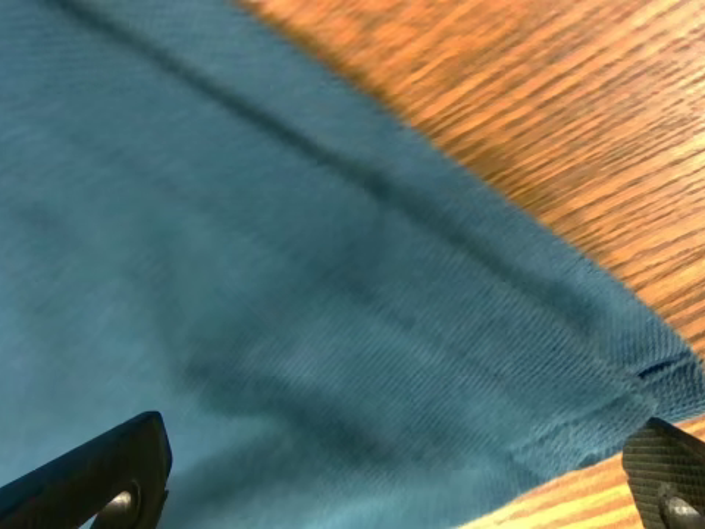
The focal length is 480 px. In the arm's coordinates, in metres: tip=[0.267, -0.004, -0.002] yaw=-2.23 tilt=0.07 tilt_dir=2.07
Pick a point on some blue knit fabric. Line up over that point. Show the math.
Blue knit fabric: pixel (229, 263)
Where the gripper would land: (407, 409)
Offset right in the image ≈ -0.034 m
Offset up in the image ≈ 0.032 m
Image right, in the arm's axes = (cos(yaw), sin(yaw)) = (cos(-2.23), sin(-2.23)) = (-0.612, -0.790)
Image up, in the arm's axes = (-sin(yaw), cos(yaw)) = (0.790, -0.612)
Move = offset right · image right + offset up · image up = -0.034 · (-0.612, -0.790) + 0.032 · (0.790, -0.612) = (0.046, 0.007) m
New position = tip + move = (0.267, -0.004) + (0.046, 0.007) = (0.313, 0.003) m
Distance to move = √(0.046² + 0.007²) = 0.047 m
Lined up already (within 0.02 m)? 0.047 ≥ 0.02, so no
